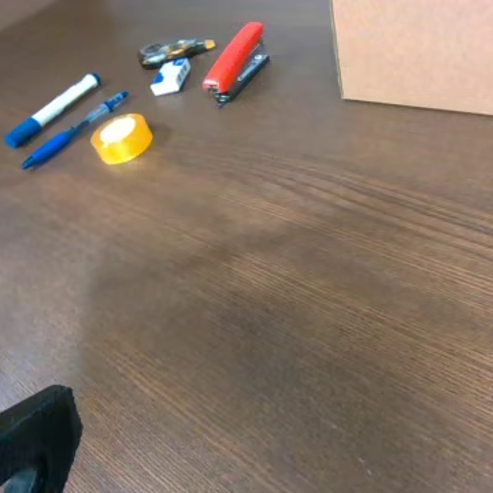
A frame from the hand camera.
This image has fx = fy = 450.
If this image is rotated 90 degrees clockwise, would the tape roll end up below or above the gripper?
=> Above
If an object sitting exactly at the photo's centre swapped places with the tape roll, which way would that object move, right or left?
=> Left
